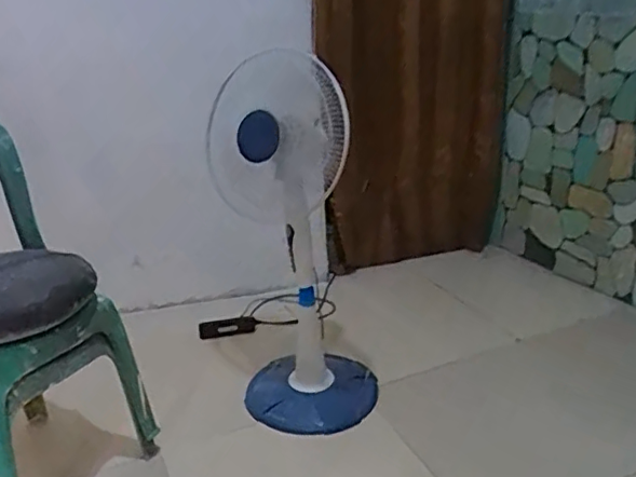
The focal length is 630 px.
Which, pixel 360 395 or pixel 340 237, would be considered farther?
pixel 340 237

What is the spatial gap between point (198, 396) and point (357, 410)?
655mm

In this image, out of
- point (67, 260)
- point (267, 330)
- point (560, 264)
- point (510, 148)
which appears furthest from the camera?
point (560, 264)

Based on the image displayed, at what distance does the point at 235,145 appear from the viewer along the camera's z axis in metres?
1.567

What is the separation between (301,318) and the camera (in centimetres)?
210.1

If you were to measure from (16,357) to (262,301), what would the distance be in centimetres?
107.1

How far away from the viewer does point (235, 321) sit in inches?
87.91

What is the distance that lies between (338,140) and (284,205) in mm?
238

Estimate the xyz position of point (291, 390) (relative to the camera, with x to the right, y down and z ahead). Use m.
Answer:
(-0.081, 0.455, 1.878)

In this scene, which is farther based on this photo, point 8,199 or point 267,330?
point 267,330

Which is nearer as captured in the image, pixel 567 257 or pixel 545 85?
pixel 545 85

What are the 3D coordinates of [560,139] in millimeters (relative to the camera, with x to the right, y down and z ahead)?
(984, -400, 2540)

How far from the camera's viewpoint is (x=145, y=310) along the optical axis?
2350 millimetres

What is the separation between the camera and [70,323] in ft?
4.255

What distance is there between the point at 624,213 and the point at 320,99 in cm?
149.5

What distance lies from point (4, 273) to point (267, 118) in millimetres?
658

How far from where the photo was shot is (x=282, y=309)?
7.100ft

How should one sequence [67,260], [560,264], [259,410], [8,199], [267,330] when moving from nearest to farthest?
1. [67,260]
2. [8,199]
3. [259,410]
4. [267,330]
5. [560,264]

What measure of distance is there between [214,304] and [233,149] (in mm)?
852

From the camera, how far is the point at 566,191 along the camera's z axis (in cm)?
265.4

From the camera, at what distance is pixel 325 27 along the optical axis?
1.979 metres

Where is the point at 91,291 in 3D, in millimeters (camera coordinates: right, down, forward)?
(-478, 113, 1321)

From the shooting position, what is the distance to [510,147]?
254.6cm
